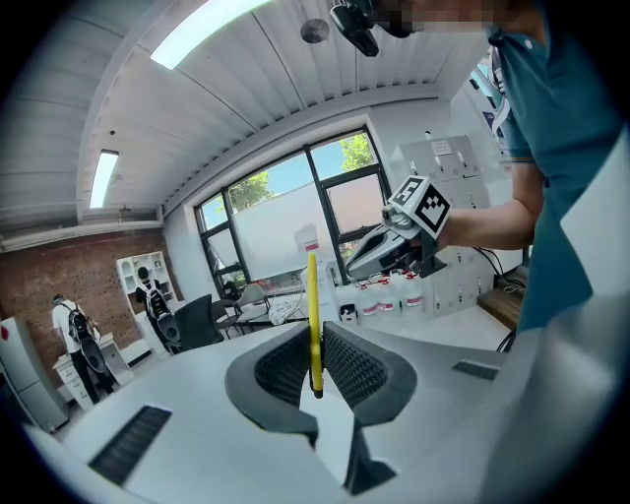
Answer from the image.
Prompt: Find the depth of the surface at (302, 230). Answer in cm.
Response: 183.5 cm.

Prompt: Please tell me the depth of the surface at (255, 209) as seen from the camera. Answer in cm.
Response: 258.0 cm.

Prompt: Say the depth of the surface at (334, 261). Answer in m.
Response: 2.410 m.

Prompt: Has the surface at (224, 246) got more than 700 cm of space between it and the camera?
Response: No.

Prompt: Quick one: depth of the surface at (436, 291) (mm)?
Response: 1395 mm.

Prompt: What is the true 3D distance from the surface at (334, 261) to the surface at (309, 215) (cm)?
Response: 86.0 cm.

